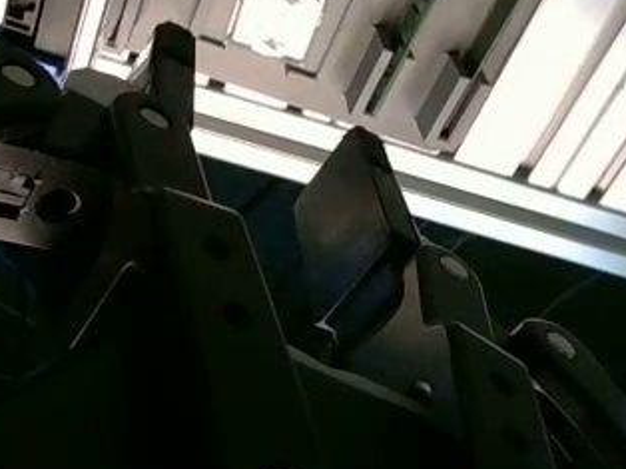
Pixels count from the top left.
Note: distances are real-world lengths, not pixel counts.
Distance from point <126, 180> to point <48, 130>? 0.6 inches
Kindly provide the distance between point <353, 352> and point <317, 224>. 1.4 inches
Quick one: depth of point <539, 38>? 14.5 inches
